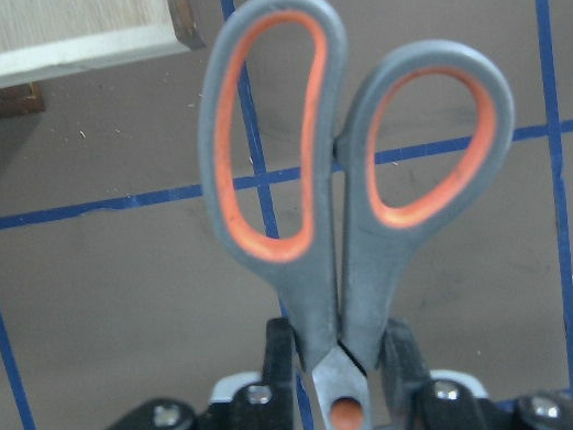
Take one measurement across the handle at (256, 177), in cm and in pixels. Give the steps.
Actual size ≈ 3.4 cm
Edges: (201, 176), (330, 180)
Size in pixels = √((330 - 201)² + (180 - 176)²) = 129 px
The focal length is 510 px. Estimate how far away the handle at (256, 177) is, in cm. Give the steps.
Depth = focal length · actual size / size in pixels = 510 · 3.4 / 129 = 13.4 cm
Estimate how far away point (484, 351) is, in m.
0.44
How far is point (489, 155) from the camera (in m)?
0.14
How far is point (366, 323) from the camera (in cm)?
14.2
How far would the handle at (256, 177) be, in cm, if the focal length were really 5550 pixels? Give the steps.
Depth = focal length · actual size / size in pixels = 5550 · 3.4 / 129 = 146.3 cm
